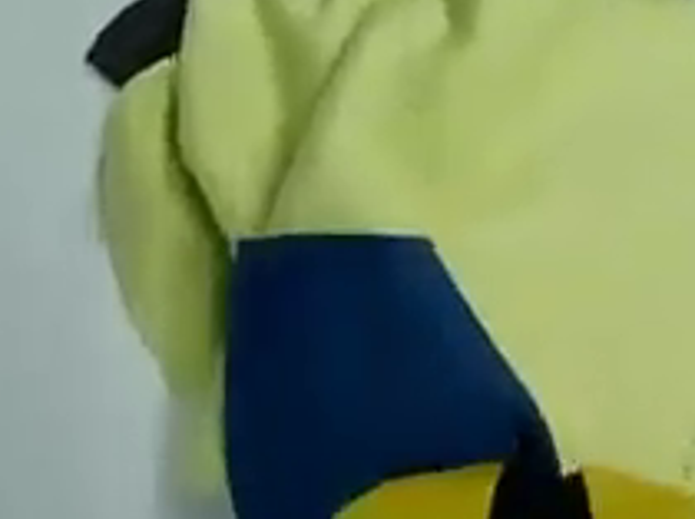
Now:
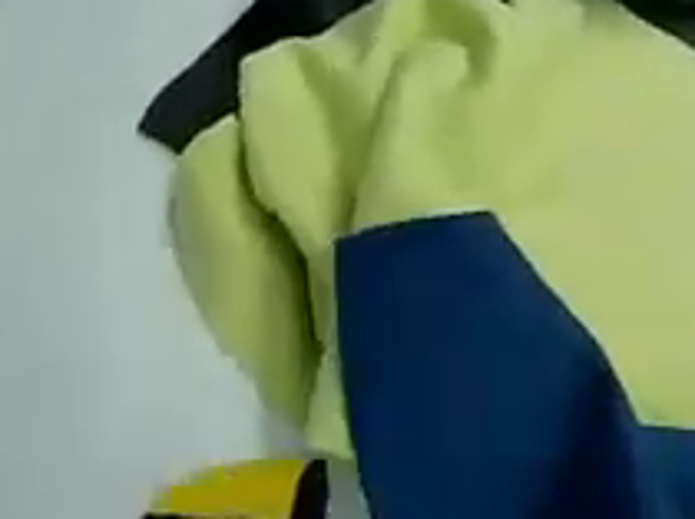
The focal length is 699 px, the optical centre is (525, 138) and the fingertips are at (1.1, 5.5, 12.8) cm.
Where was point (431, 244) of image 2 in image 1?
[343, 263]
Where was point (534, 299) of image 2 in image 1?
[460, 336]
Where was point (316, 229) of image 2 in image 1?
[242, 202]
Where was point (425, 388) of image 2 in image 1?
[314, 435]
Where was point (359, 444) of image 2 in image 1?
[234, 485]
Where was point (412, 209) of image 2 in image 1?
[329, 216]
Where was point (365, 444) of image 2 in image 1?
[241, 488]
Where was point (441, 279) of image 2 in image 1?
[351, 304]
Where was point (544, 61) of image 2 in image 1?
[556, 22]
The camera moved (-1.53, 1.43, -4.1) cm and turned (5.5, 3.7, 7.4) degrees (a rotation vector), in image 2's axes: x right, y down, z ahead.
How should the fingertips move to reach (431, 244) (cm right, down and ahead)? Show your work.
In image 1: (343, 263)
Lens distortion: small
Corrected for the turn = (343, 263) rotated by (-5.5, -3.7, -7.4) degrees = (312, 363)
Parallax in x = 312 − 431 = -119 px
Pixels from centre = 312 − 525 = -213 px
Depth = (focal length × move right − pixels from centre × move ahead) / parallax = (699 × (-1.53) − (-213) × (-4.1)) / (-119) = (-1069.47 − 873.3) / (-119) = -1942.77 / (-119) = 16.3 cm
Right of the camera = (x − centre x) × depth / focal length = (431 − 525) × 16.3 / 699 = -2.2 cm
Down from the camera = (y − centre y) × depth / focal length = (244 − 138) × 16.3 / 699 = 2.5 cm
From the fingertips = (right, down, depth) − fingertips = (-2.2, 2.5, 16.3) − (1.1, 5.5, 12.8) = (-3.3, -3.0, 3.5) cm
Between the fingers? no
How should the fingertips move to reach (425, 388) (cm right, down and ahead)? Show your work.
In image 1: (314, 435)
Lens distortion: too large to triangulate
Depth ≈ 14.9 cm
Right of the camera ≈ -2.2 cm
Down from the camera ≈ 5.6 cm
From the fingertips = (right, down, depth) − fingertips = (-2.2, 5.6, 14.9) − (1.1, 5.5, 12.8) = (-3.3, 0.1, 2.1) cm
Between the fingers? no
